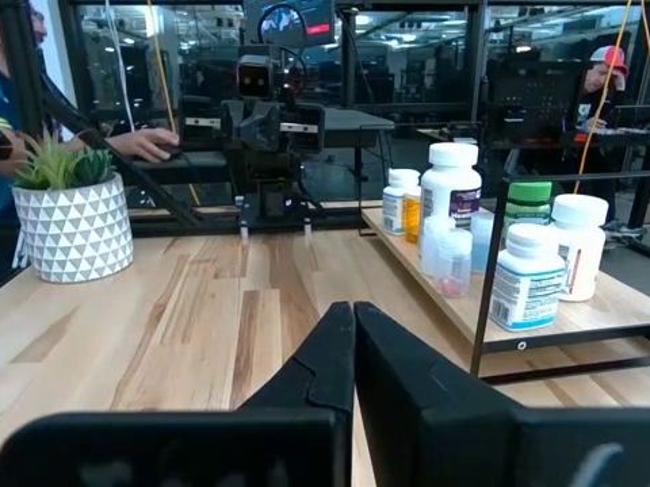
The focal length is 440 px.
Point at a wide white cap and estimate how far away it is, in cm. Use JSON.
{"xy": [450, 154], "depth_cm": 46.4}
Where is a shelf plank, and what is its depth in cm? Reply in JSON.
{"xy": [622, 309], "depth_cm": 39.5}
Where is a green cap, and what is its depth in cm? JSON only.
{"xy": [526, 191], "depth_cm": 44.9}
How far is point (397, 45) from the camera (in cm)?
352.5
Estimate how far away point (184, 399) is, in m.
0.35
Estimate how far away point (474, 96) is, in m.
3.64
